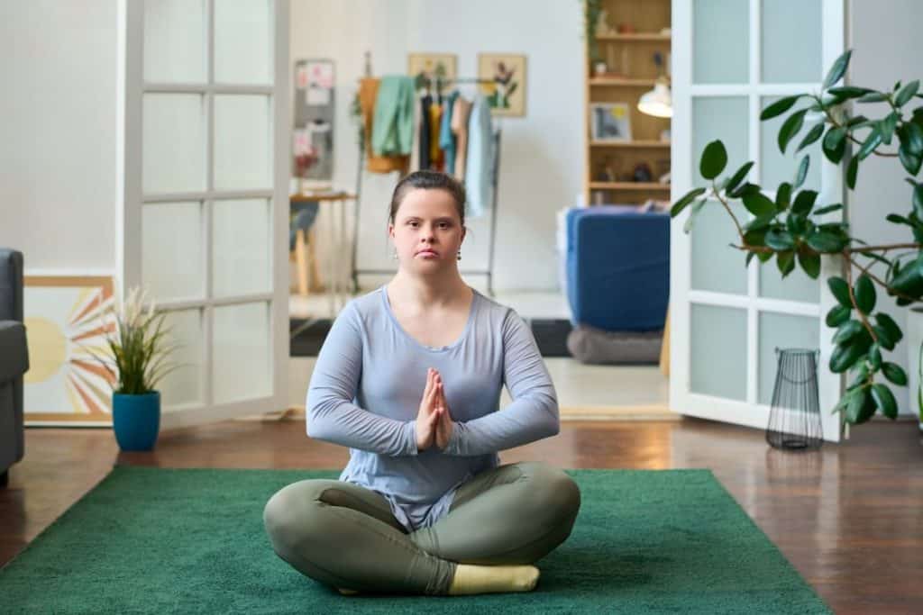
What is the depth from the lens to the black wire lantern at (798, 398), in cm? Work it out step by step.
Edges: (794, 348), (794, 450)
Physical size across the line of sight ≈ 36.0 cm
Apparent size = 450 − 348 = 102 px
Focal length ≈ 1380 px
Distance = focal length × physical size / apparent size = 1380 × 36.0 / 102 = 487.1 cm
